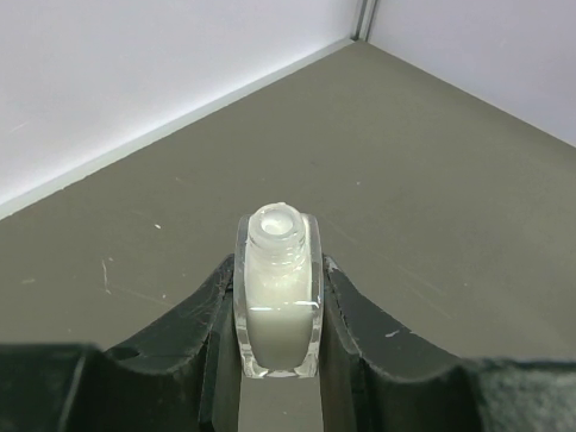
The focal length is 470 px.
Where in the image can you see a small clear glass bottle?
[277, 299]

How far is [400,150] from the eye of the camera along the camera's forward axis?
64.9cm

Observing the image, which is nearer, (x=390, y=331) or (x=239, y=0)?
(x=390, y=331)

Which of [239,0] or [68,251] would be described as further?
[239,0]

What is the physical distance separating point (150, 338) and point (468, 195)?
579mm

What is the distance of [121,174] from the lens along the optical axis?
557 millimetres

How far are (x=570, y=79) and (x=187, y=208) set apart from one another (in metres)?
0.582

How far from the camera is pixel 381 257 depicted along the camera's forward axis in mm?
516

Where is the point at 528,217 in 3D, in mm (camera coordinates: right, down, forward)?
(303, 1, 588)

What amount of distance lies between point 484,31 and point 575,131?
0.207 m

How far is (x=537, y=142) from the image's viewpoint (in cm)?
70.0

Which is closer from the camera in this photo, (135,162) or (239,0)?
(135,162)

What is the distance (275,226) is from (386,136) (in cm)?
59.2

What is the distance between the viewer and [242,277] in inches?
4.40

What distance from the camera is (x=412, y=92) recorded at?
757 millimetres

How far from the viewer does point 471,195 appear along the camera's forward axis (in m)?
0.601

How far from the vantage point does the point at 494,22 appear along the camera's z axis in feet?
2.346

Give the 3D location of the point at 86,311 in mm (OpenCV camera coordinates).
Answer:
(-190, 89, 432)
